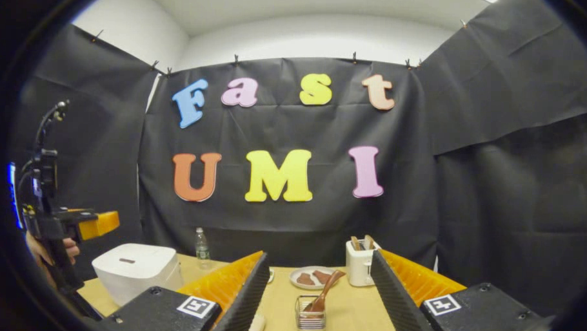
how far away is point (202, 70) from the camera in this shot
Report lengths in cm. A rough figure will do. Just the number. 120
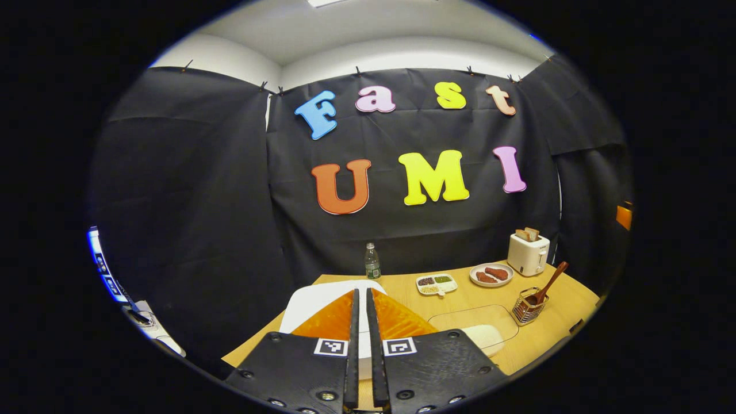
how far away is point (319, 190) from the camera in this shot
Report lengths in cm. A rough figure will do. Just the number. 95
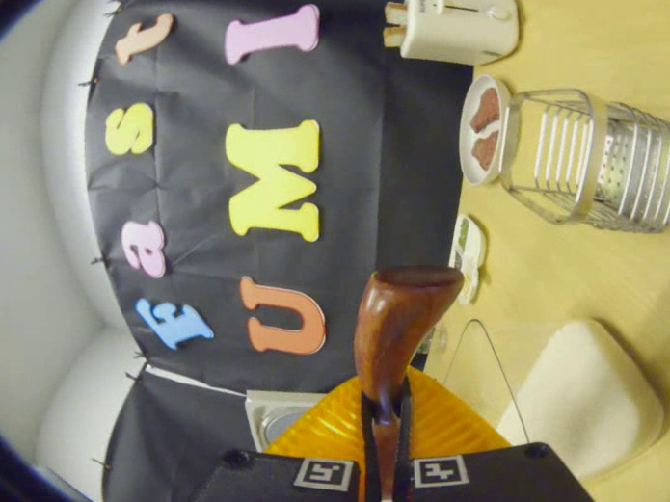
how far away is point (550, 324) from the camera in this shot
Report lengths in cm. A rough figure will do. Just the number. 26
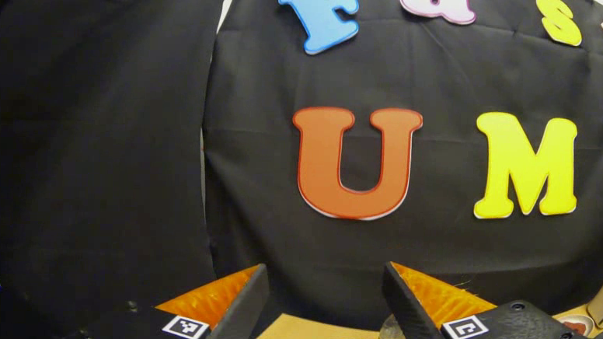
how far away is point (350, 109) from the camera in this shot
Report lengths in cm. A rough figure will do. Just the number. 59
